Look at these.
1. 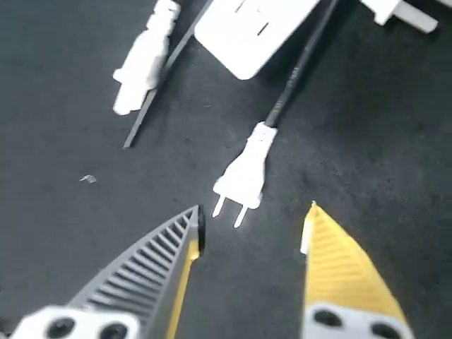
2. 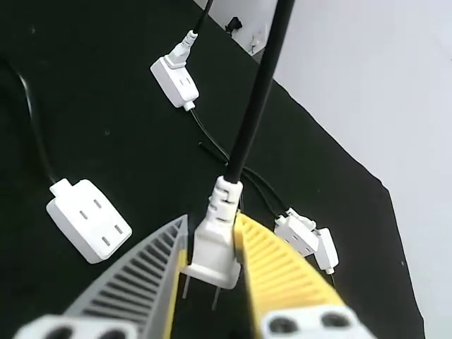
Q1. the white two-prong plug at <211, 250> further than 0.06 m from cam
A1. Yes.

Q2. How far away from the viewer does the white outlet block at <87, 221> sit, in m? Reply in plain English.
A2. 0.208 m from the camera.

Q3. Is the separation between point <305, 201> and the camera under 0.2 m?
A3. No.

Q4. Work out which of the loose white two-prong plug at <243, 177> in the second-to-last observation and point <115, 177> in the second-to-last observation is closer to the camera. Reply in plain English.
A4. The loose white two-prong plug at <243, 177> in the second-to-last observation is closest.

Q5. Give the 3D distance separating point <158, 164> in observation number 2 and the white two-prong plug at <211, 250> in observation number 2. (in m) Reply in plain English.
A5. approx 0.185 m

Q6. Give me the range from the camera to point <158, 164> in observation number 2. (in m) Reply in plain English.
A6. It's about 0.294 m away.

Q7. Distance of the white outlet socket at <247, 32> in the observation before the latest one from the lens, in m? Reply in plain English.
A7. Its depth is about 0.129 m.

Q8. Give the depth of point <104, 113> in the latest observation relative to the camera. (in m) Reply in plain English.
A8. Roughly 0.273 m from the viewpoint.

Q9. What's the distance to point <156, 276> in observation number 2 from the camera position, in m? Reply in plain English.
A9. 0.093 m.

